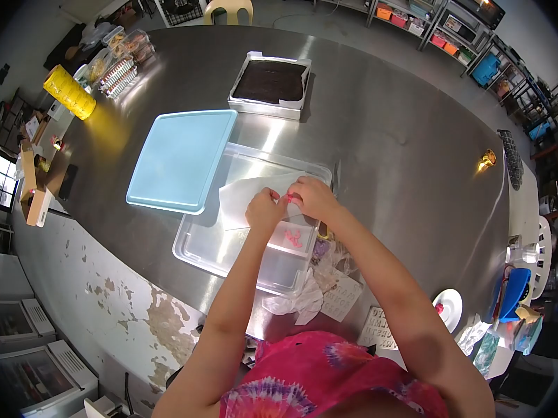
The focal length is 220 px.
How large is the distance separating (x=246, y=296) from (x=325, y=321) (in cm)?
21.6

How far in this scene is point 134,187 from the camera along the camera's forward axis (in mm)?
502

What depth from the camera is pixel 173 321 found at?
3.860 feet

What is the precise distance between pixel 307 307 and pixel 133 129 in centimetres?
92.8

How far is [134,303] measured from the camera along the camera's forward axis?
47.16 inches

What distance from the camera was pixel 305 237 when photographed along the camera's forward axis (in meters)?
0.48

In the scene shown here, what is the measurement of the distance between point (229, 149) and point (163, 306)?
123.8 centimetres

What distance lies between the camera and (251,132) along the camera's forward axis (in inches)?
67.05

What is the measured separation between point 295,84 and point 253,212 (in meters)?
0.38

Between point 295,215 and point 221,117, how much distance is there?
318 millimetres

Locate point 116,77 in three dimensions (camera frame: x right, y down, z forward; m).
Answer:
(-0.655, -0.532, 0.546)

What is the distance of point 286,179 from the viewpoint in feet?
1.70

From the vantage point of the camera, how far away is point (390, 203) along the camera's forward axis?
160.8cm

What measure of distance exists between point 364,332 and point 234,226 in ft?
1.33

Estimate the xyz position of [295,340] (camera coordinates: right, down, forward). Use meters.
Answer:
(0.035, 0.281, 0.396)

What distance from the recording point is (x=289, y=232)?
1.590 ft

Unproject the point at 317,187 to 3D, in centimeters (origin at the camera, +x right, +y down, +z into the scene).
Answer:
(7.6, -4.2, 42.0)

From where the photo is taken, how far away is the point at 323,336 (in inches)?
14.85
